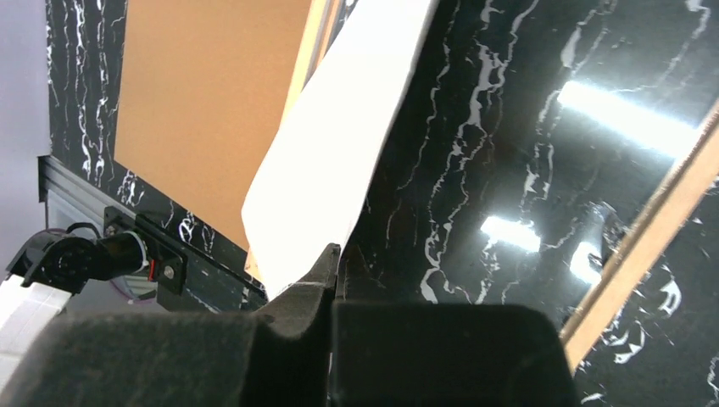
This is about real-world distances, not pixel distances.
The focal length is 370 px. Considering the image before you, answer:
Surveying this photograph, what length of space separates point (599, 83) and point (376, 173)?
0.19 metres

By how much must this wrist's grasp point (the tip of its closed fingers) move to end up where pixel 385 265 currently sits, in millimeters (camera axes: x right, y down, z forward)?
(33, 42, 224)

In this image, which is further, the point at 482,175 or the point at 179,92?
the point at 179,92

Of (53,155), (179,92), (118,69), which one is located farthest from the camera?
(53,155)

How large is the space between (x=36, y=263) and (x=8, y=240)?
0.37 meters

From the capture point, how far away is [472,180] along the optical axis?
317mm

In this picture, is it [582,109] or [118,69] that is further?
[118,69]

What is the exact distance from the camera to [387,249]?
1.209 feet

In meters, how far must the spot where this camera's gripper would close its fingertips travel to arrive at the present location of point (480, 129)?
0.21

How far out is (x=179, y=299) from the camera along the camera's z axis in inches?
21.89

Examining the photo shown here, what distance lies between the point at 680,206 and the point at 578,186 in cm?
6.3

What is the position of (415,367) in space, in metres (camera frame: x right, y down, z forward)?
(0.005, 0.013, 0.030)

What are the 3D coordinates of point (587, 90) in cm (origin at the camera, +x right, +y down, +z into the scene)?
(16.6, -8.5, 26.5)

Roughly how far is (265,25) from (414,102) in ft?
0.61

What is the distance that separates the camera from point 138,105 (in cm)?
51.1

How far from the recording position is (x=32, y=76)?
613 mm

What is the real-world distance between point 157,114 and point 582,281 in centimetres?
52.9

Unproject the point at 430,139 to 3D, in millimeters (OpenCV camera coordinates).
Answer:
(62, -60, 328)

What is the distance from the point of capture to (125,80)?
1.685 ft

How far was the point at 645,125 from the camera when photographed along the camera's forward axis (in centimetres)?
25.3

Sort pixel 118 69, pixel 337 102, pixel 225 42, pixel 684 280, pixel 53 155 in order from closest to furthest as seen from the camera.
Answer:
1. pixel 337 102
2. pixel 684 280
3. pixel 225 42
4. pixel 118 69
5. pixel 53 155

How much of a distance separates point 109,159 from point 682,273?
2.336 ft

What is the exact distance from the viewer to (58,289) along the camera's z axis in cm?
45.8

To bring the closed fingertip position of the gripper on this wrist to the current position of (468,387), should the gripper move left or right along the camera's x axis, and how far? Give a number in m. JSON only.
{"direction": "right", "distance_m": 0.016}

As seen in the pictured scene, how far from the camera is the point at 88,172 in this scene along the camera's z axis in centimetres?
61.4

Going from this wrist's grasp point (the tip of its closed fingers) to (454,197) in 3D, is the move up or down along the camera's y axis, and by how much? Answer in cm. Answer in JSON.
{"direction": "up", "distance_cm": 2.6}

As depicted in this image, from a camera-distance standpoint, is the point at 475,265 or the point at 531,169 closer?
the point at 531,169
